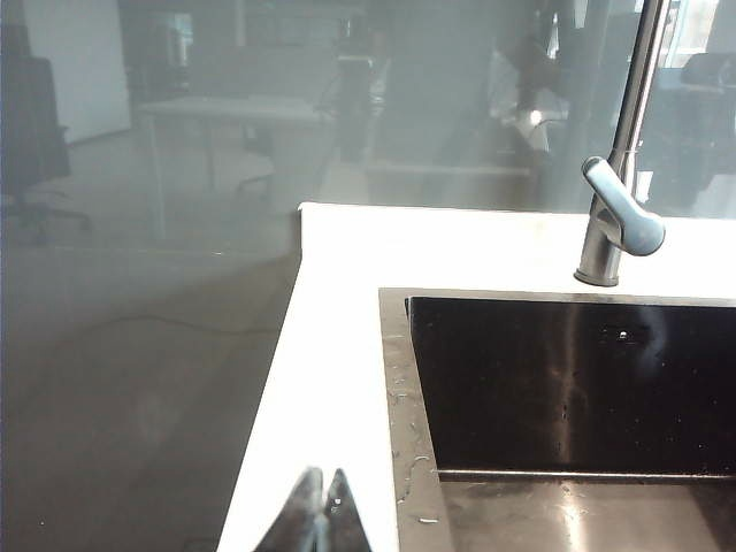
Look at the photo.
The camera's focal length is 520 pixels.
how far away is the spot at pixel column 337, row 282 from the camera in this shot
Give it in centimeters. 52.9
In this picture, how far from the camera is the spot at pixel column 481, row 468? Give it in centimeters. 55.9
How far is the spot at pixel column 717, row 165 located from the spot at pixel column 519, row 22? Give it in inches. 11.7
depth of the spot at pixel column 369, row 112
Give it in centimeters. 57.6
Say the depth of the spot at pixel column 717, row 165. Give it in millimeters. 624
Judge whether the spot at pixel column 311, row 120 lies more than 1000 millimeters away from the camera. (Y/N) N
